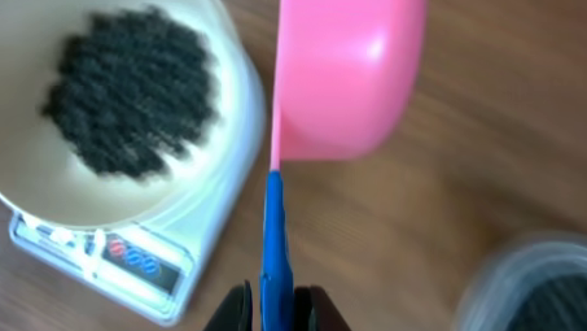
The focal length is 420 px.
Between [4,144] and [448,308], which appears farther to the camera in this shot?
[448,308]

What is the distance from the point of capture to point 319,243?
327 mm

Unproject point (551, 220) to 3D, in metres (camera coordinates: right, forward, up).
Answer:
(0.190, 0.316, -0.040)

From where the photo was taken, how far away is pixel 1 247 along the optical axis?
1.132ft

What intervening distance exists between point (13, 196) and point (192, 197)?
0.11 metres

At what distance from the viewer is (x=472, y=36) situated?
1.033ft

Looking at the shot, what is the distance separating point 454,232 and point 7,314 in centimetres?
37.0

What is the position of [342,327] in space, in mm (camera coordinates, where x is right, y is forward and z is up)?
(8, 74, -28)

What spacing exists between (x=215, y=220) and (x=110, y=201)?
0.07 metres

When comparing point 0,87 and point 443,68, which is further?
point 443,68

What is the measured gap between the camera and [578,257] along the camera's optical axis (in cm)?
24.5

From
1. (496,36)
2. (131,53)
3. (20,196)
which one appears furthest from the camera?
(496,36)

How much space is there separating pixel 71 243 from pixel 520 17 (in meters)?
0.38

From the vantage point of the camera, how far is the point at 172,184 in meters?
0.28

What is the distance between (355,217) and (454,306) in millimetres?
99

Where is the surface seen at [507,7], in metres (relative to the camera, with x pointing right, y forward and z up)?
(0.159, 0.312, 0.118)

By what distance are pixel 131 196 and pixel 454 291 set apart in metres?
0.24

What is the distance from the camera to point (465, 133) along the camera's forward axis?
1.041 ft

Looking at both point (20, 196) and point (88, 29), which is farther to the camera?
point (88, 29)

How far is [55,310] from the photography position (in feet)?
1.13

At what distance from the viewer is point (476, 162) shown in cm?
31.8

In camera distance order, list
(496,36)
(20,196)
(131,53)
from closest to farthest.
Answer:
1. (20,196)
2. (131,53)
3. (496,36)

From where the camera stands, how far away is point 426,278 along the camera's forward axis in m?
0.32
